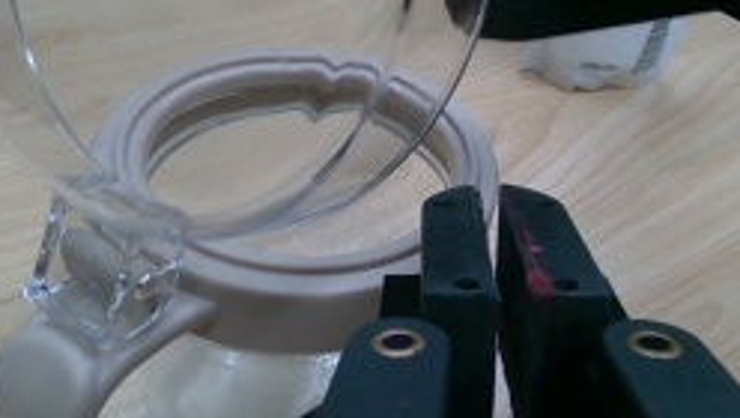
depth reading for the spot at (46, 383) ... 3.2 inches.
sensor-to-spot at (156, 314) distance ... 3.3 inches.
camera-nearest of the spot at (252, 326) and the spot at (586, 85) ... The spot at (252, 326).
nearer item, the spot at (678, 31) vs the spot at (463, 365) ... The spot at (463, 365).
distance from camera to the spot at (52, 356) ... 3.1 inches.
